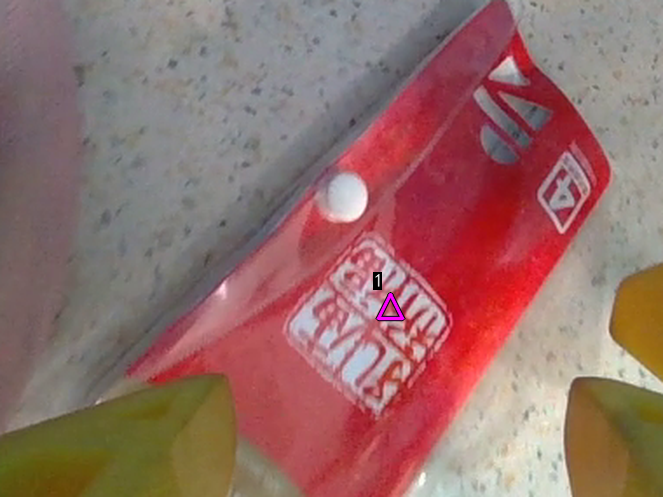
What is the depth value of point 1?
approximately 17.8 centimeters
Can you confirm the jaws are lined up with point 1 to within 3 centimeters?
no
